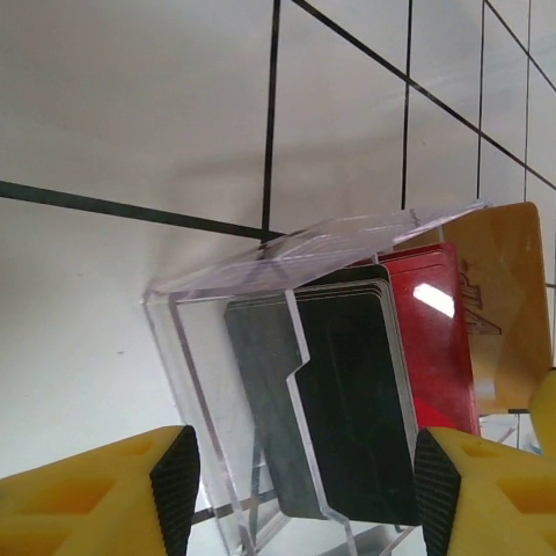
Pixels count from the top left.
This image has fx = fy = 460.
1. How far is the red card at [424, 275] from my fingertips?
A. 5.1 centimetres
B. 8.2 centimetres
B
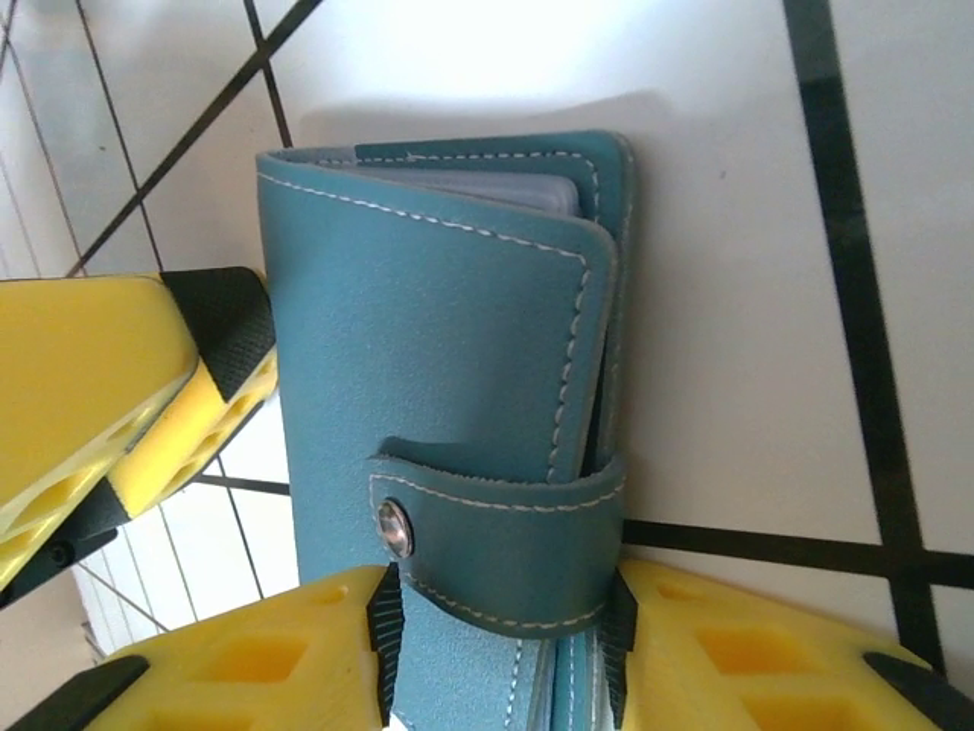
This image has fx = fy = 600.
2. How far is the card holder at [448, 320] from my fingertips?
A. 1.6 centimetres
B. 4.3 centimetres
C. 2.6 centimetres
B
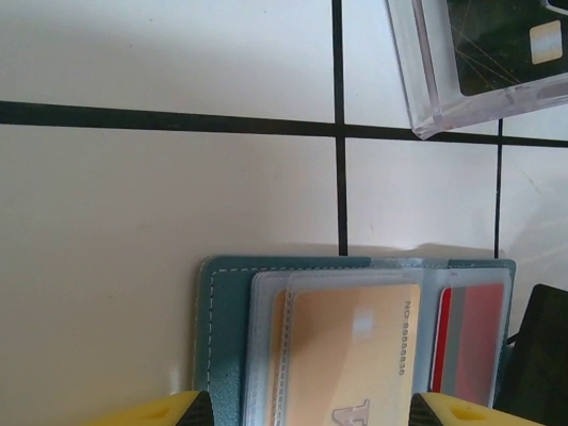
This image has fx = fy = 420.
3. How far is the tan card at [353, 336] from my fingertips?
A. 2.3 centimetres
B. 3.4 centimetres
B
